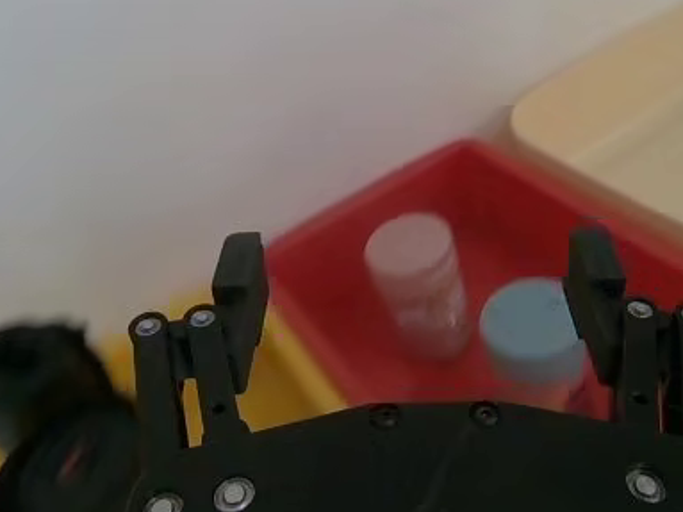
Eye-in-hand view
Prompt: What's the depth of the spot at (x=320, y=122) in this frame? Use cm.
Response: 43.9 centimeters

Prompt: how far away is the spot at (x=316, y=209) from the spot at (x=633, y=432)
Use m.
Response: 0.360 meters

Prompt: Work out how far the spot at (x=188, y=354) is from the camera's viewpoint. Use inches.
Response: 6.1 inches

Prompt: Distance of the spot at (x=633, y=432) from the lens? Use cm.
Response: 12.1 centimeters

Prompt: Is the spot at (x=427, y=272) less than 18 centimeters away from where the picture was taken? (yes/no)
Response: no

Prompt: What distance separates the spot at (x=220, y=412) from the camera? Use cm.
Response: 14.4 centimeters

